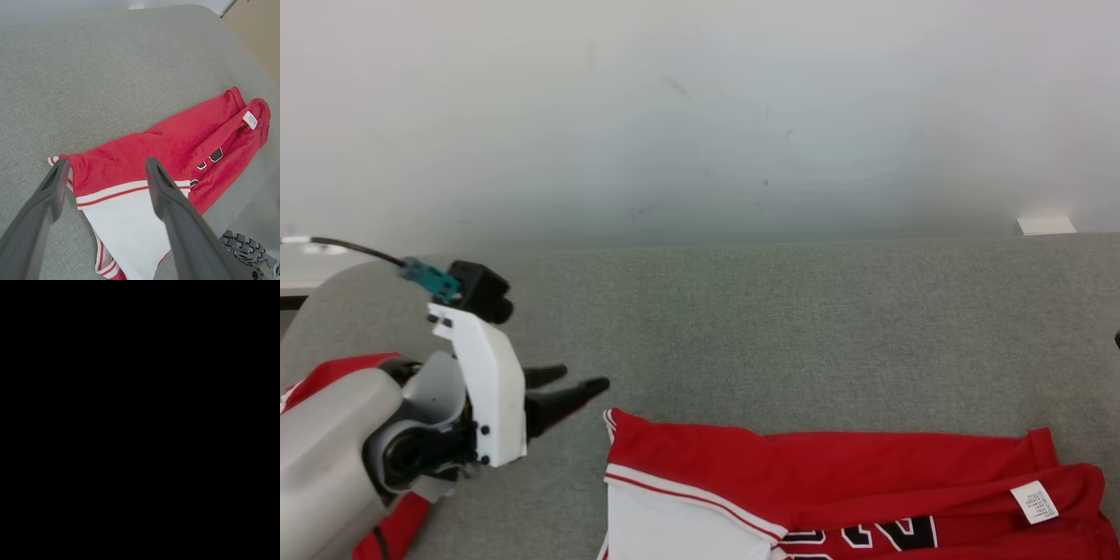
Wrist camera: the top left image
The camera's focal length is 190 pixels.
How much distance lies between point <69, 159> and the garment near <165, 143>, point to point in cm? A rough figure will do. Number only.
14

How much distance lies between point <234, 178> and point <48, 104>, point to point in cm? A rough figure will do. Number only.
31

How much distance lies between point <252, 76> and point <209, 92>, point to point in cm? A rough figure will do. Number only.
19

